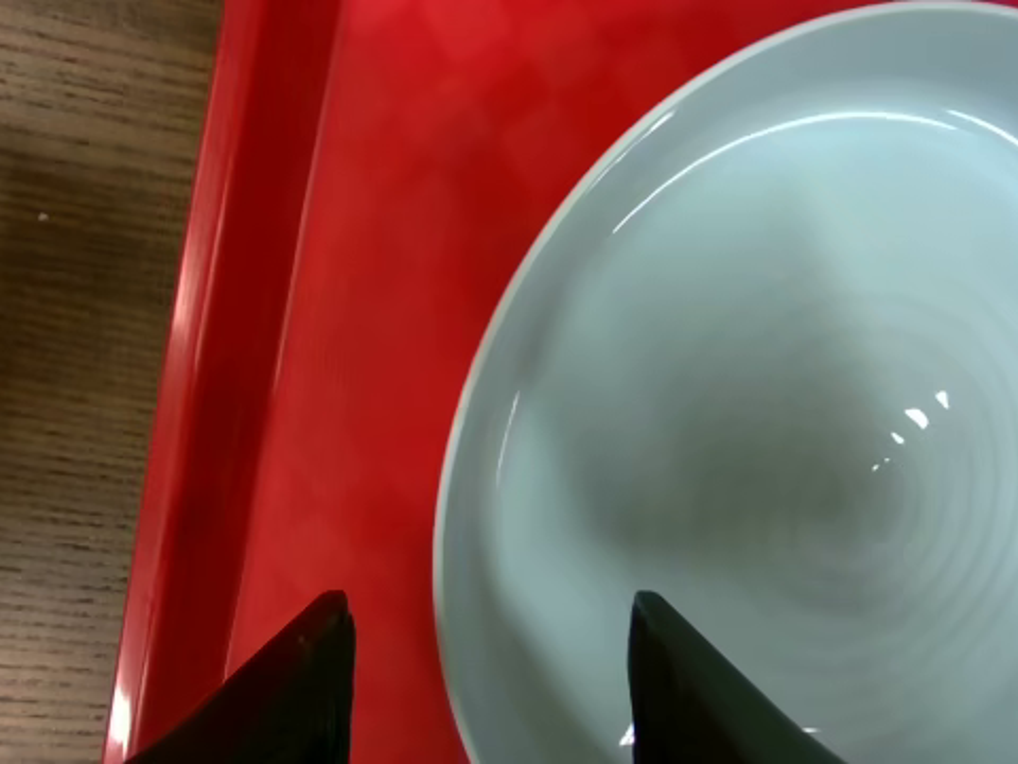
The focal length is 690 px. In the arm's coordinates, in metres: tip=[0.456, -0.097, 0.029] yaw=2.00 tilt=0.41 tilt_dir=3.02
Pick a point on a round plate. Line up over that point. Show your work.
Round plate: pixel (815, 425)
Going straight down, the gripper lands at: (462, 567)
Offset right in the image ≈ 0.075 m
Offset up in the image ≈ 0.020 m
Image right, in the arm's axes = (cos(yaw), sin(yaw)) = (cos(2.00), sin(2.00)) = (-0.416, 0.909)
Image up, in the arm's axes = (-sin(yaw), cos(yaw)) = (-0.909, -0.416)
Move = offset right · image right + offset up · image up = 0.075 · (-0.416, 0.909) + 0.020 · (-0.909, -0.416) = (-0.049, 0.060) m
New position = tip + move = (0.456, -0.097) + (-0.049, 0.060) = (0.407, -0.037) m
Distance to move = √((-0.049)² + 0.060²) = 0.077 m
Already lined up (within 0.02 m)? 0.077 ≥ 0.02, so no
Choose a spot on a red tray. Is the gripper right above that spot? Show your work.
Red tray: pixel (414, 115)
Going straight down, the gripper lands at: (462, 567)
Offset right in the image ≈ -0.008 m
Offset up in the image ≈ 0.076 m
Image right, in the arm's axes = (cos(yaw), sin(yaw)) = (cos(2.00), sin(2.00)) = (-0.416, 0.909)
Image up, in the arm's axes = (-sin(yaw), cos(yaw)) = (-0.909, -0.416)
Move = offset right · image right + offset up · image up = -0.008 · (-0.416, 0.909) + 0.076 · (-0.909, -0.416) = (-0.066, -0.039) m
New position = tip + move = (0.456, -0.097) + (-0.066, -0.039) = (0.390, -0.136) m
Distance to move = √((-0.066)² + (-0.039)²) = 0.077 m
Lined up (within 0.02 m)? 0.077 ≥ 0.02, so no
